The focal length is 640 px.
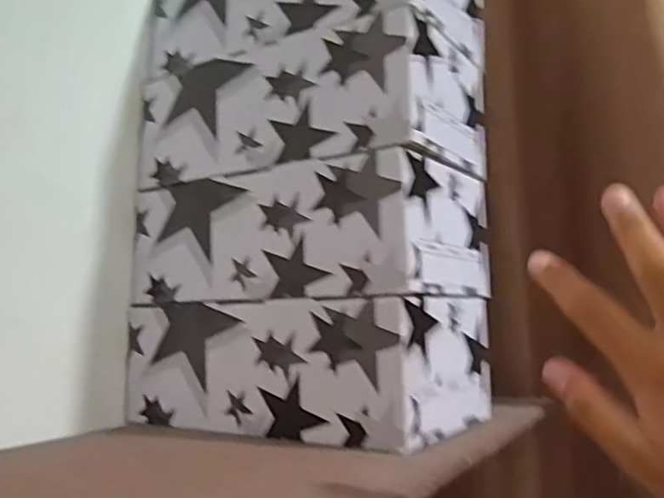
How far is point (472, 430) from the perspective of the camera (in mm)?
479

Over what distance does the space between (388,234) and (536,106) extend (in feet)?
0.975

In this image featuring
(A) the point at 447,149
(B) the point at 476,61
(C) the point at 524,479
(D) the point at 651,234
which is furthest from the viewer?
(C) the point at 524,479

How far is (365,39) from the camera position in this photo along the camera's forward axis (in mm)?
454

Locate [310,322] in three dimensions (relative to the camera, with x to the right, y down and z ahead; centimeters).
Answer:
(-1.5, 5.2, 45.2)

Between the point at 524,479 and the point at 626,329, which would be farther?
the point at 524,479

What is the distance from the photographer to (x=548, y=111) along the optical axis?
62.4 centimetres

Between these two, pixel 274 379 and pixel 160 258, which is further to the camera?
pixel 160 258

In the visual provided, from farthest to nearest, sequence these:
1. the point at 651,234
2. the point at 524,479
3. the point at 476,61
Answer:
the point at 524,479
the point at 476,61
the point at 651,234

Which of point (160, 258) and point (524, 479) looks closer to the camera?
point (160, 258)

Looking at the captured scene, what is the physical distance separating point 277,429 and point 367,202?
0.176 m

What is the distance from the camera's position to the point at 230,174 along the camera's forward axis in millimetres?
507

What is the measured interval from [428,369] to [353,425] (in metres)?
0.064

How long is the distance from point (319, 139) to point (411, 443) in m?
0.223

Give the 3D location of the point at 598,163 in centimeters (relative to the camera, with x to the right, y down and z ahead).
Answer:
(25.6, -8.3, 60.6)

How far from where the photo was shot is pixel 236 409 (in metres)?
0.486

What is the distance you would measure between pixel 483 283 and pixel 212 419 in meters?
0.241

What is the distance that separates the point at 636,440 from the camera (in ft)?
0.882

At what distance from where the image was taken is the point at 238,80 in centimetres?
51.2

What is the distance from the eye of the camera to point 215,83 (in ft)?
1.726

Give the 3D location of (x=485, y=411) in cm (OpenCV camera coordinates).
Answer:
(12.4, 13.1, 51.6)

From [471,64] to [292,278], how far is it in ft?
0.780

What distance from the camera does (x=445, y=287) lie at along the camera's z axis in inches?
18.21
